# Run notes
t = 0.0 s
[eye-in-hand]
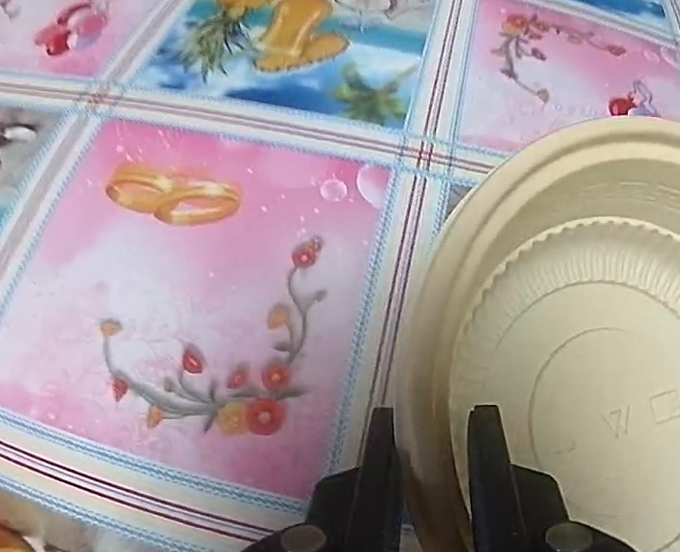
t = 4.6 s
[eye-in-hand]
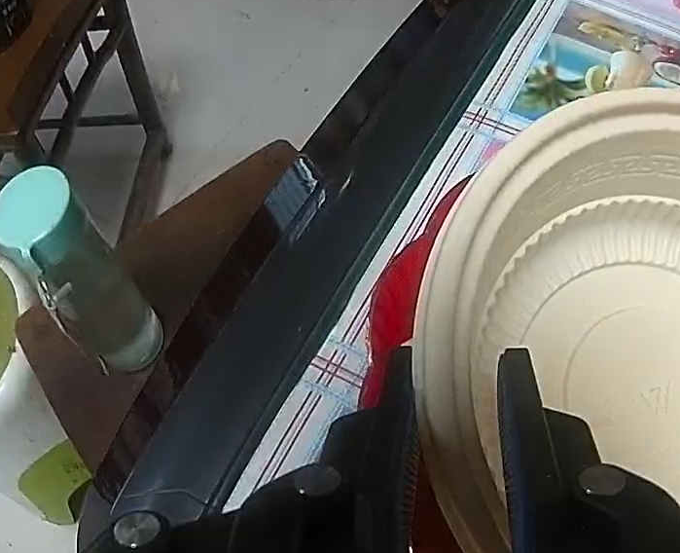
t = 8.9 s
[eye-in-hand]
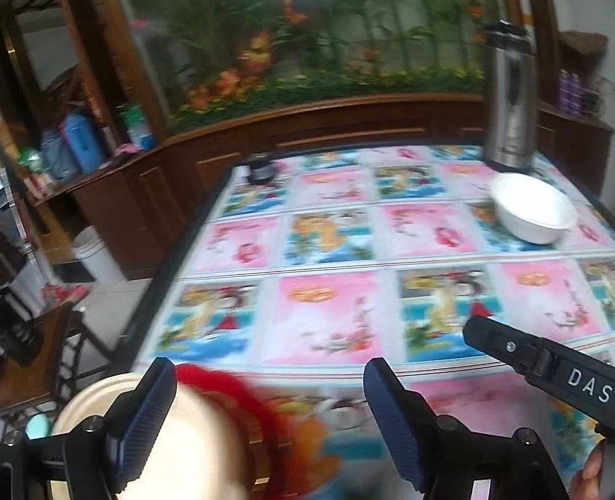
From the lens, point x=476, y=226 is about 401 millimetres away.
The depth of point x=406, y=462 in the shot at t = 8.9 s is 67 millimetres.
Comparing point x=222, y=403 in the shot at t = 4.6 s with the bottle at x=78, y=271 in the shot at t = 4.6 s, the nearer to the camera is point x=222, y=403 in the shot at t = 4.6 s.
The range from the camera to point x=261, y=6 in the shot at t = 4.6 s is 1524 millimetres.
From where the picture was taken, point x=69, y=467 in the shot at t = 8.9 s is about 40 millimetres away.
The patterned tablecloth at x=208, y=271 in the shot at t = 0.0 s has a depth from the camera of 198 millimetres.
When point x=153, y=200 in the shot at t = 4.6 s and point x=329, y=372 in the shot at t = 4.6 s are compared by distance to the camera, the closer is point x=329, y=372 in the shot at t = 4.6 s.
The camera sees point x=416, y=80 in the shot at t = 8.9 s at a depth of 1141 millimetres.
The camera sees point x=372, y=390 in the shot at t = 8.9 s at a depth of 101 millimetres.
